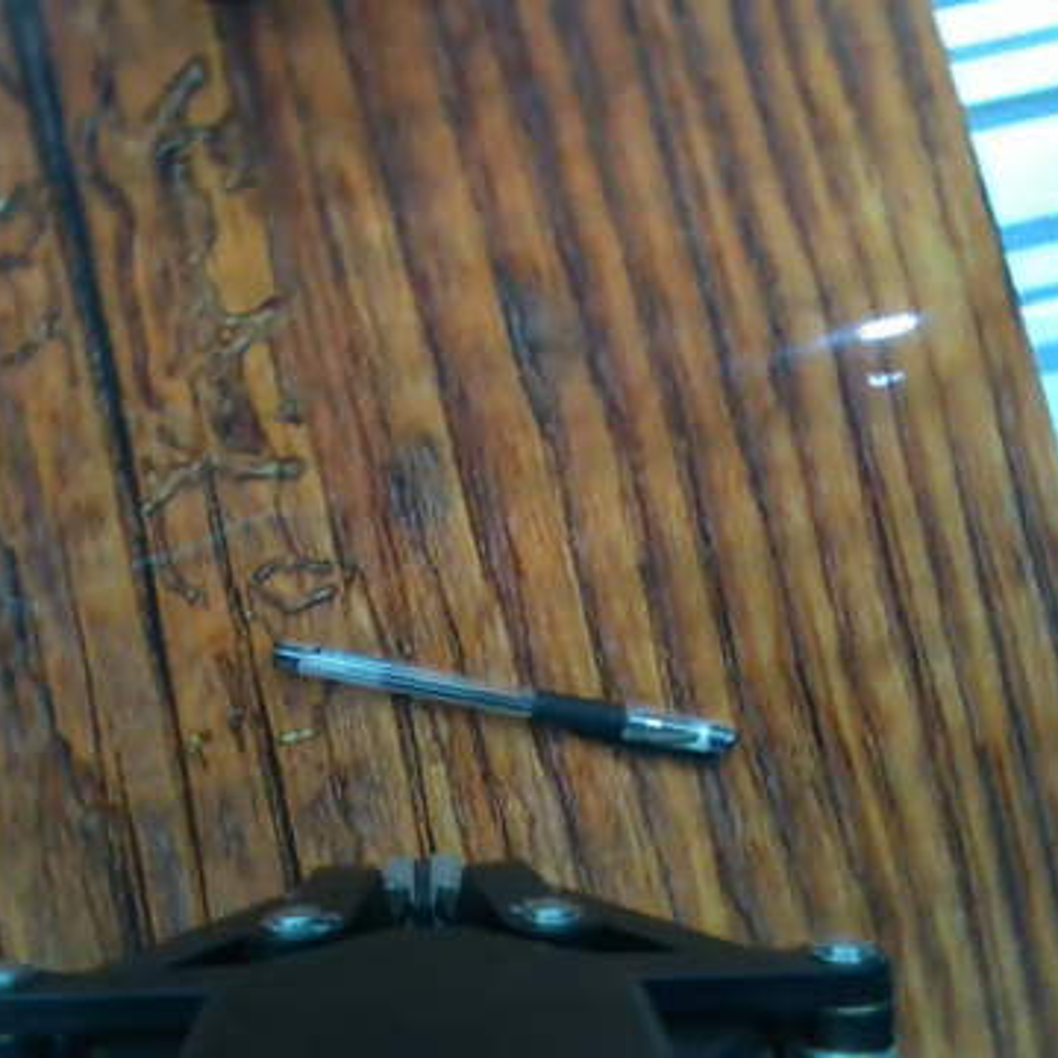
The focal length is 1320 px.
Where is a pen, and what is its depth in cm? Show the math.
Pixel: (630, 724)
Opposite edges: (273, 659), (733, 744)
Apparent span = √((733 − 273)² + (744 − 659)²) = 468 px
Real span ≈ 14.7 cm
Depth = focal length × real span ÷ apparent span = 1320 × 14.7 ÷ 468 = 41.5 cm
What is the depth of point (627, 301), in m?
0.422
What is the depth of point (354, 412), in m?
0.420
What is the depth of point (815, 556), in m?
0.427
